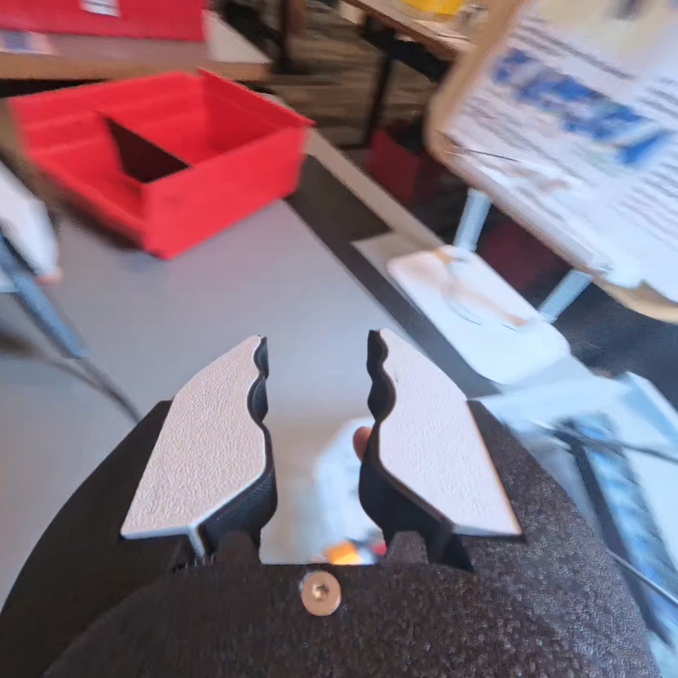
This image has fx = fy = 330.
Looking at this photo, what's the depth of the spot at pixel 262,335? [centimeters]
From where the picture was taken, the spot at pixel 262,335 is about 37.3 cm away.
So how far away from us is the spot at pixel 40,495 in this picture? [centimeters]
From where the picture was taken, the spot at pixel 40,495 is about 23.1 cm away.
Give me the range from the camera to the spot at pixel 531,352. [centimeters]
Along the camera's viewing axis, the spot at pixel 531,352 is 44.9 cm out.
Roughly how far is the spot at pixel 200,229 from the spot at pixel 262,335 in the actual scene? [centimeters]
The spot at pixel 262,335 lies at a distance from the spot at pixel 200,229 of about 17.0 cm.
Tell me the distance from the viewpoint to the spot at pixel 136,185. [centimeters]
Relative to the camera, the spot at pixel 136,185 sits at a depth of 48.2 cm.
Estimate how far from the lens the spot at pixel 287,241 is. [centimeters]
The estimated depth of the spot at pixel 287,241 from the camera is 48.6 cm.
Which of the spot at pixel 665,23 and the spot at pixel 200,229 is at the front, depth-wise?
Weighing the spot at pixel 665,23 against the spot at pixel 200,229 for camera distance, the nearer is the spot at pixel 665,23.
